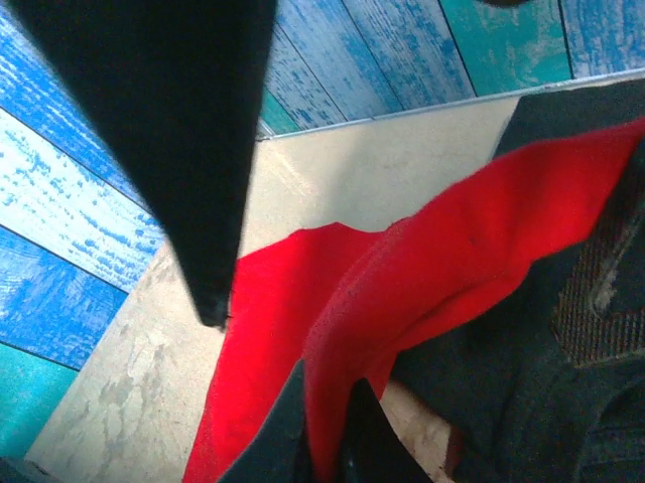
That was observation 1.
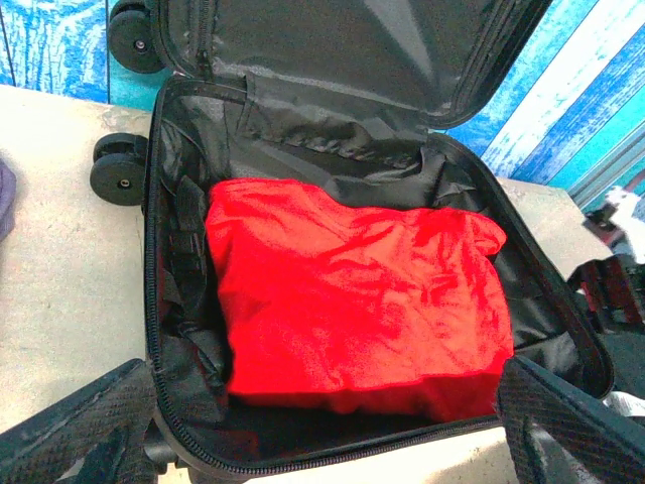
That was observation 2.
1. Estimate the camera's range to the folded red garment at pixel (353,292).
0.338 m.
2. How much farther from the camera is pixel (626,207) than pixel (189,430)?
0.198 m.
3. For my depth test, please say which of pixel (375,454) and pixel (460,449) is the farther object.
Pixel (460,449).
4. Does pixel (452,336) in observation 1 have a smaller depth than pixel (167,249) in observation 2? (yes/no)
Yes.
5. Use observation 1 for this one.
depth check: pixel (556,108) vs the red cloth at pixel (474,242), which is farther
Pixel (556,108).
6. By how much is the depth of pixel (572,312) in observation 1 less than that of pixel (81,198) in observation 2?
0.272 m.
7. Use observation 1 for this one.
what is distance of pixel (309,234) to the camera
0.303 m.
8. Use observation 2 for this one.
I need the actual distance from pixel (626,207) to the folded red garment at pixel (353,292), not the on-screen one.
0.281 m.
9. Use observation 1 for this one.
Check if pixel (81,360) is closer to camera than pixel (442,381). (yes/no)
No.
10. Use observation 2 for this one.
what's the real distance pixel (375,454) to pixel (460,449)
0.181 m.
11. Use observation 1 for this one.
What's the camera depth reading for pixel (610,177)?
0.090 m.
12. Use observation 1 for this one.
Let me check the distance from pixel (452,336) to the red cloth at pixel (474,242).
0.105 m.
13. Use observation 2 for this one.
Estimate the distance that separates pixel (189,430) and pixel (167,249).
0.117 m.
